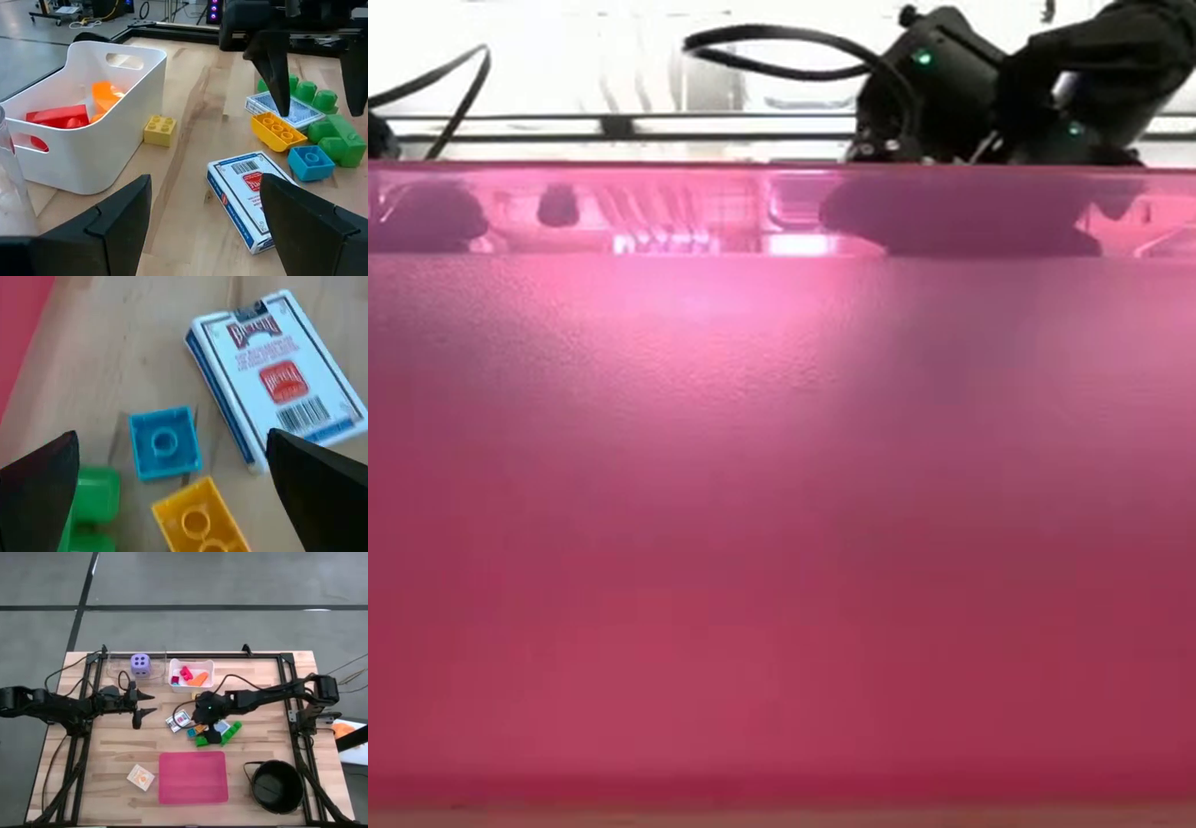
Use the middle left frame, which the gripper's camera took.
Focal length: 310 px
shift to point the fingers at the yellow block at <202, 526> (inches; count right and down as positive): (0.5, 1.9)
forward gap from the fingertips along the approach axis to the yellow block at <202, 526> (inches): 0.6
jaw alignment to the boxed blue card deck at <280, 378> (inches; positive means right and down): (2.3, -0.3)
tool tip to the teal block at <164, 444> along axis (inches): 1.5
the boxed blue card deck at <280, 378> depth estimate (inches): 6.5
